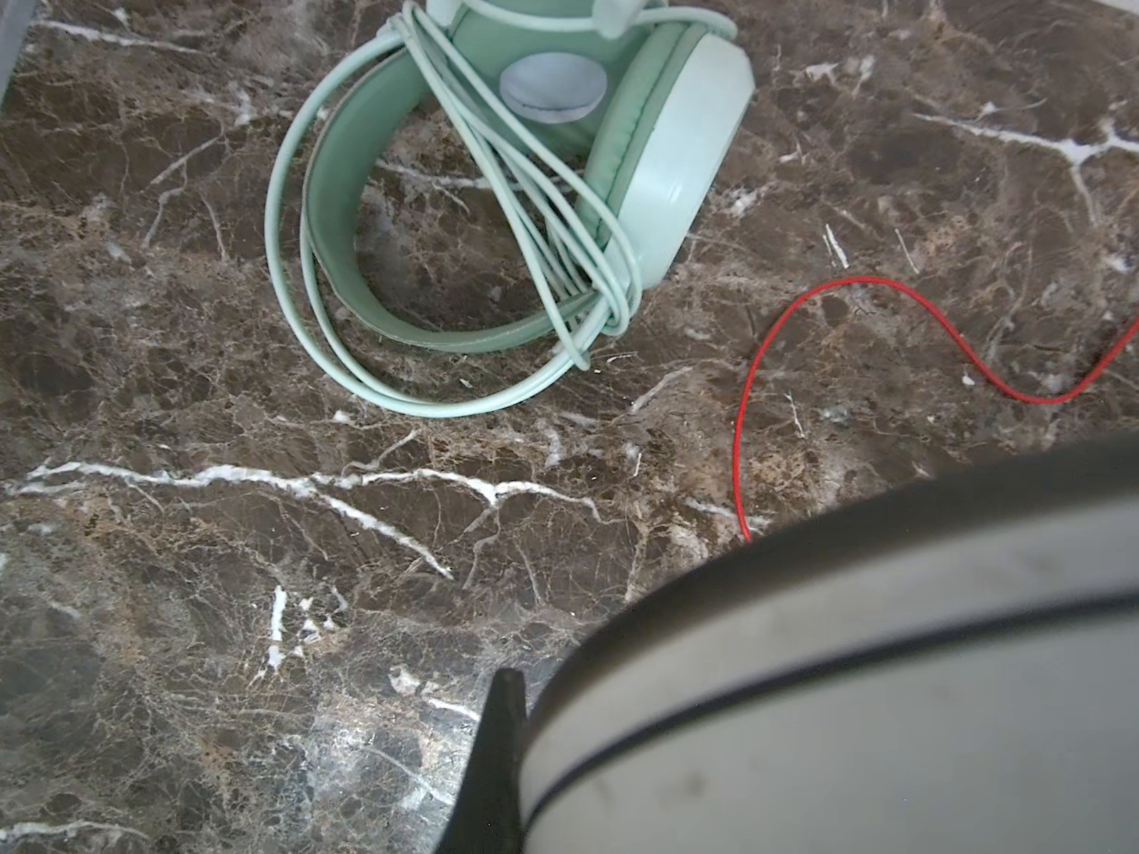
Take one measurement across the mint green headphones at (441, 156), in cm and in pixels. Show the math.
True size ~ 18.2 cm
Opposite edges: (313, 92), (667, 269)
Size in the image = sqrt((667 - 313)**2 + (269 - 92)**2) = 396 px
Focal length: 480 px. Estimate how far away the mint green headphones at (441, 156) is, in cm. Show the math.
Distance from the camera = focal length * true size / size in the image = 480 * 18.2 / 396 = 22.1 cm
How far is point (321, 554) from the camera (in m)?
0.26
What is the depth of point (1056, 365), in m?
0.28
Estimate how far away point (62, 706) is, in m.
0.25
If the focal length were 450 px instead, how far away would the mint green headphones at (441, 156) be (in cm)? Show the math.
Distance from the camera = focal length * true size / size in the image = 450 * 18.2 / 396 = 20.7 cm
